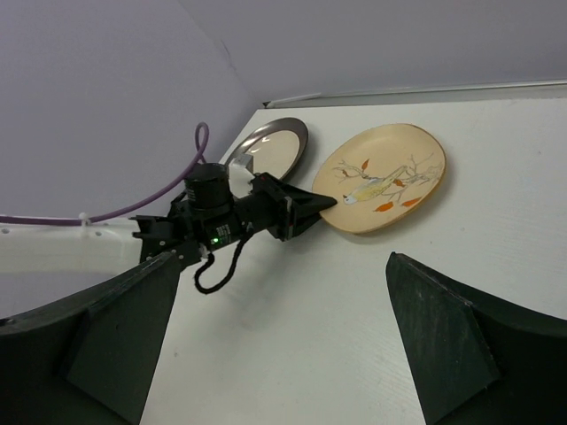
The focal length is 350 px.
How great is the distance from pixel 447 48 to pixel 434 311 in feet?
1.743

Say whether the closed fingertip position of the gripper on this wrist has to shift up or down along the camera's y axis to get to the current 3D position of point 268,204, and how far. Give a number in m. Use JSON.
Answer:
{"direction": "up", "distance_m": 0.029}

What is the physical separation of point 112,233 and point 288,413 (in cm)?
29.0

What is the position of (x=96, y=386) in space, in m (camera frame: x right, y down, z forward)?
(-0.045, 0.043, 0.085)

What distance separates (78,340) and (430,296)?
0.309 ft

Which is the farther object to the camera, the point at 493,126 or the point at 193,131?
the point at 193,131

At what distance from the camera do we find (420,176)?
0.479 m

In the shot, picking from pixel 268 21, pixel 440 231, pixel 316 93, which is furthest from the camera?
pixel 316 93

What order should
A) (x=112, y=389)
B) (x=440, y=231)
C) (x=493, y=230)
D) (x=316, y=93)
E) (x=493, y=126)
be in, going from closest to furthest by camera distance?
1. (x=112, y=389)
2. (x=493, y=230)
3. (x=440, y=231)
4. (x=493, y=126)
5. (x=316, y=93)

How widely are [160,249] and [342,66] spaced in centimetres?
48.7

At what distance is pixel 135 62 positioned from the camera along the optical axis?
0.738m

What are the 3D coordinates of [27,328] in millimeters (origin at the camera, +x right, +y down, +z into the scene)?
(-50, 23, 68)

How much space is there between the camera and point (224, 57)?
2.818 feet

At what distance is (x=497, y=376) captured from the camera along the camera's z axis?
0.071 metres

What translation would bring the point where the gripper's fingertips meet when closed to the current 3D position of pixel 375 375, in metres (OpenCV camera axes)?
(0.102, 0.156, 0.223)

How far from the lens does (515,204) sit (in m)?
0.391

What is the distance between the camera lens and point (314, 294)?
0.479 meters

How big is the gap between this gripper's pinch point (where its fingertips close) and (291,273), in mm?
384

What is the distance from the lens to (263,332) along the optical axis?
491 millimetres

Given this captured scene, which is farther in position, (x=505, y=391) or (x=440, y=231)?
(x=440, y=231)

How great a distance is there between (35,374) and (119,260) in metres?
0.359

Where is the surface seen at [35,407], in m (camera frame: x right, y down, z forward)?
(-0.048, 0.038, 0.067)

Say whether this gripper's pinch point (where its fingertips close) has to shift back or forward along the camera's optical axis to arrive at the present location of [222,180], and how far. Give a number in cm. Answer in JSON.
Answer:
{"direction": "forward", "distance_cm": 27.9}

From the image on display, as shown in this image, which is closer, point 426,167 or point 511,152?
point 511,152

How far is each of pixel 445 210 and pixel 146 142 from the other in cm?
63.6

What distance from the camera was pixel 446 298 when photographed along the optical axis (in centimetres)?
9.3

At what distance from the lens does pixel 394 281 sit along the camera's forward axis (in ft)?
0.451
